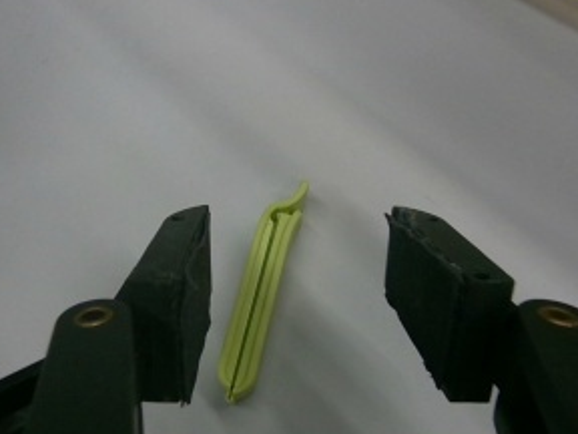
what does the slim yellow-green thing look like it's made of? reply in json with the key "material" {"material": "plastic"}
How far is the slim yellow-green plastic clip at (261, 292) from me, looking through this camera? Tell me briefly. About 12.1 cm from the camera.
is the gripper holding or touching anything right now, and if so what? no, nothing
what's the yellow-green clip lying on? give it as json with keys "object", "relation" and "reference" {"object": "yellow-green clip", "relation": "on", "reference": "white surface"}
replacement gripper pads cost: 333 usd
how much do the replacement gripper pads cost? 333 usd
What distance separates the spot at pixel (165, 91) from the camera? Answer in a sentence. The camera is 16.7 cm from the spot at pixel (165, 91).
